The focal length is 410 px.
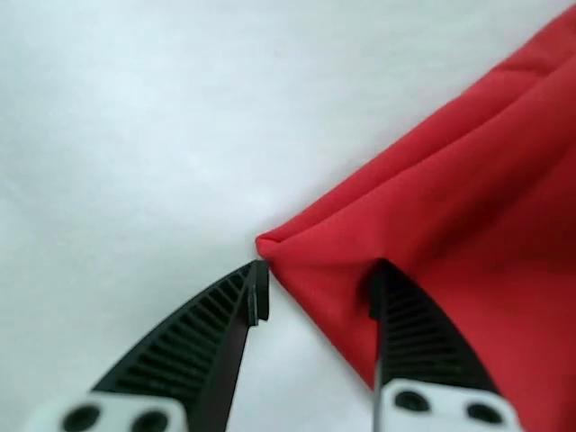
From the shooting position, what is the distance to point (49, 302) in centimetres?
15.1

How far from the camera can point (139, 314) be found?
150mm

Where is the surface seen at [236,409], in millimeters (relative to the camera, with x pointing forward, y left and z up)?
(158, 20, -75)

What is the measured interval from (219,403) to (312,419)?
0.260 feet

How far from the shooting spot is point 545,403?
142mm

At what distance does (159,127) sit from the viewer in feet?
0.434

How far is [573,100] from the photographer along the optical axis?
11.2 centimetres

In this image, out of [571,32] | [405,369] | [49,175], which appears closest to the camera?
[405,369]

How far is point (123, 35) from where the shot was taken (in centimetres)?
12.7

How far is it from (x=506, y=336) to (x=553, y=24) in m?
0.097

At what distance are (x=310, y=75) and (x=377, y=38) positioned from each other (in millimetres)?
23

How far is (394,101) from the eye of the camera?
0.413 feet

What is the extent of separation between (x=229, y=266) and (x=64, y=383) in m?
0.084

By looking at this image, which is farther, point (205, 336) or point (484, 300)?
point (484, 300)

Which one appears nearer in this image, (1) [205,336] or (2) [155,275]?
(1) [205,336]

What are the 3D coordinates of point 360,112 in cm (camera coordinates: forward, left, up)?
(12.7, -2.3, 3.3)

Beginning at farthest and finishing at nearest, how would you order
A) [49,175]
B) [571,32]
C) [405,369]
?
1. [49,175]
2. [571,32]
3. [405,369]

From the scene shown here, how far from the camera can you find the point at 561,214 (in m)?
0.122

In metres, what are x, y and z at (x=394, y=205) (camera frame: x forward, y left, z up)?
(0.125, -0.033, 0.003)

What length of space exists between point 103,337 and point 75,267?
0.095ft

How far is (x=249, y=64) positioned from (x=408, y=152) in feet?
0.184

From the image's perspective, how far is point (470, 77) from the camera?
0.122 metres

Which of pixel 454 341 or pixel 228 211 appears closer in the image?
pixel 454 341
